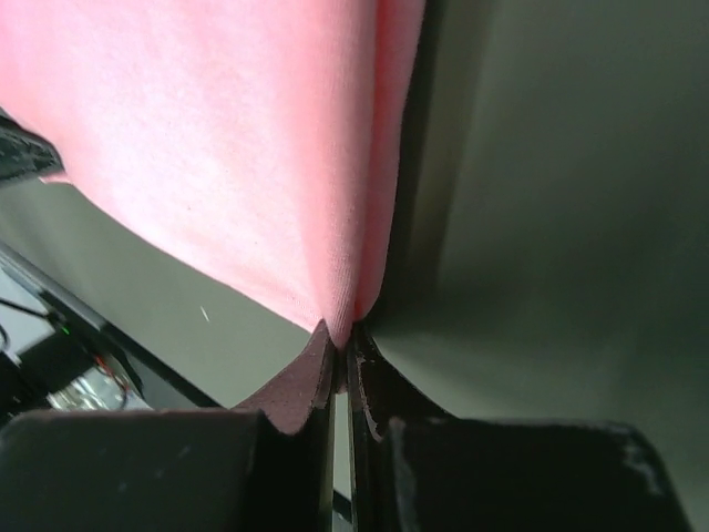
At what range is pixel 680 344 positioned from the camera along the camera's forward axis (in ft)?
0.281

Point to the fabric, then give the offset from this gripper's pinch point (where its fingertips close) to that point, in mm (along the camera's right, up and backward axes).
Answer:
(222, 144), offset (-36, 58, 19)

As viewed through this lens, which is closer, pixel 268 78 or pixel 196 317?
pixel 268 78

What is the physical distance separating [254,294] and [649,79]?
141 mm

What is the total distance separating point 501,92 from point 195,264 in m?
0.146

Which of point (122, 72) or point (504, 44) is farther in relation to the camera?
point (122, 72)

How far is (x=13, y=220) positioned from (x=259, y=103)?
1.455ft

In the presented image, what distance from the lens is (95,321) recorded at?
43.9cm

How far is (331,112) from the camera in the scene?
0.313ft

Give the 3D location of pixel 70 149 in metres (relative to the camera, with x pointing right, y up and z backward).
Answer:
(-0.133, 0.056, -0.200)

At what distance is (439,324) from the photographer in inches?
4.99

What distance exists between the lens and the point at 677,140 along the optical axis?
6.8 cm

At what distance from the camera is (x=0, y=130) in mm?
202

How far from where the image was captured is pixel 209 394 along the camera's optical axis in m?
0.335

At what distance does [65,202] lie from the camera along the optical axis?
28.4 centimetres

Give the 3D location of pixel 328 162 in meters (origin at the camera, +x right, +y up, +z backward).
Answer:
(-0.006, 0.026, -0.105)

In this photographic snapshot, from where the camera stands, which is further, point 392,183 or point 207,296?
point 207,296

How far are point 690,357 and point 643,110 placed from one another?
2.02 inches
